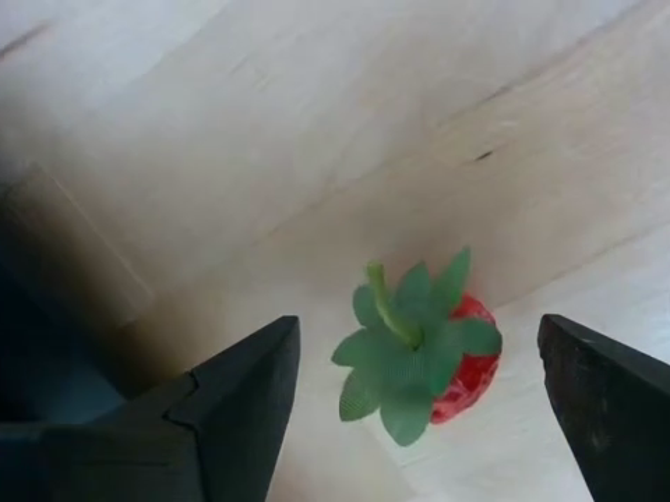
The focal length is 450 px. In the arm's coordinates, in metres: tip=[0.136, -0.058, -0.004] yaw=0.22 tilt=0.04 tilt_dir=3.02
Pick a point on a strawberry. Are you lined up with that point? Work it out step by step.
Strawberry: pixel (425, 363)
Going straight down, the gripper lands at: (407, 334)
Offset right in the picture ≈ 0.004 m
Offset up in the picture ≈ -0.002 m
Picture right, in the arm's axes = (cos(yaw), sin(yaw)) = (cos(0.22), sin(0.22)) = (0.976, 0.218)
Picture up, in the arm's axes = (-sin(yaw), cos(yaw)) = (-0.218, 0.976)
Move = offset right · picture right + offset up · picture up = 0.004 · (0.976, 0.218) + (-0.002) · (-0.218, 0.976) = (0.004, -0.001) m
Goal = tip + move = (0.136, -0.058) + (0.004, -0.001) = (0.140, -0.059) m
Length of the move = √(0.004² + (-0.001)²) = 0.004 m
Lined up (within 0.02 m)? 0.004 < 0.02, so yes
